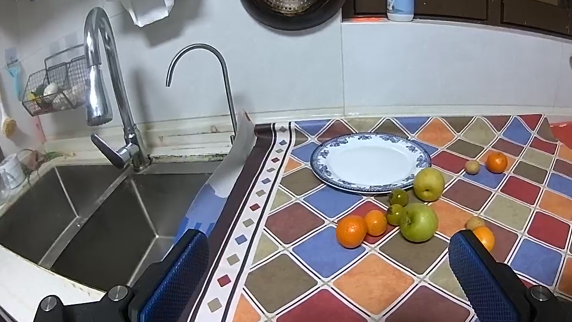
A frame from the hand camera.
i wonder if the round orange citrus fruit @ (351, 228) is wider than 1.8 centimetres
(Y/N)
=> Y.
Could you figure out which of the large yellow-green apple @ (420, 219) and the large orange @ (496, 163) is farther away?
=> The large orange.
